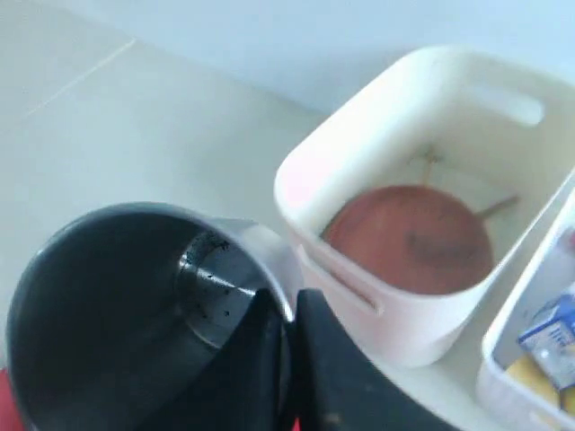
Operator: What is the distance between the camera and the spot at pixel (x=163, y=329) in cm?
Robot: 16.0cm
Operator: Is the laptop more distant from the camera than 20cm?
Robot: I don't see any laptop in this image.
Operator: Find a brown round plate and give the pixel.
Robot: (x=408, y=238)
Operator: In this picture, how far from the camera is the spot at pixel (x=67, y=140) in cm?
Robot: 64.4cm
